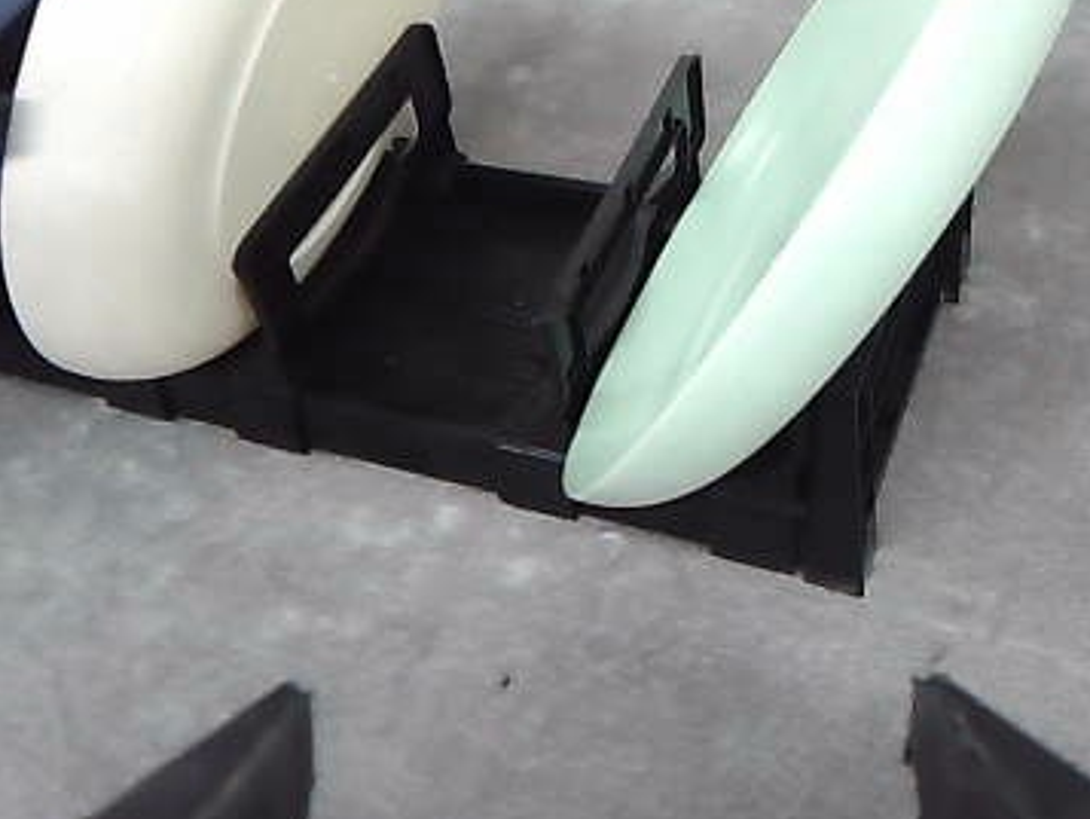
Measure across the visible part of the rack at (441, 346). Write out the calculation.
Physical size ≈ 13.2 cm
Opposite edges: (309, 451), (415, 24)
Size in the image = √((415 − 309)² + (451 − 24)²) = 440 px
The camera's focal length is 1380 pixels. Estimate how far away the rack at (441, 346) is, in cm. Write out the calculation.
Distance = focal length × physical size / size in the image = 1380 × 13.2 / 440 = 41.4 cm
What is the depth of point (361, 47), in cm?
38.8
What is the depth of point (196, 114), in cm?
31.7
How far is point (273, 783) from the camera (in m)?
0.11
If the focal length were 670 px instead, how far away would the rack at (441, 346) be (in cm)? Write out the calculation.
Distance = focal length × physical size / size in the image = 670 × 13.2 / 440 = 20.1 cm
